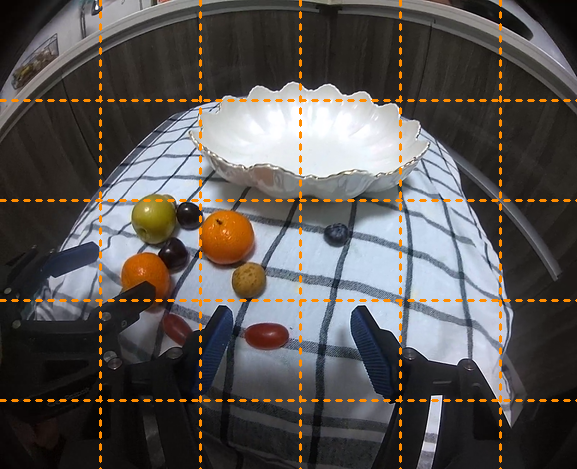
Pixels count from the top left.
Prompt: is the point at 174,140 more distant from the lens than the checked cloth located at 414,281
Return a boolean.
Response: true

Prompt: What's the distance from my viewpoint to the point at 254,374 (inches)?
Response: about 5.2 inches

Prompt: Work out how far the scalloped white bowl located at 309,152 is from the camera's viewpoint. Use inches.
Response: about 11.0 inches

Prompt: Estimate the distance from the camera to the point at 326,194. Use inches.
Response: about 7.0 inches

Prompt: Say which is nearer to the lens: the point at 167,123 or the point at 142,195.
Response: the point at 142,195

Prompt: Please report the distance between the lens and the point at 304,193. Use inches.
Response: about 7.2 inches

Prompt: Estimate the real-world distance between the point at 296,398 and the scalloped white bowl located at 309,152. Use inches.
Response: about 11.0 inches

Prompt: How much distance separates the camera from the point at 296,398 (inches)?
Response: about 4.8 inches

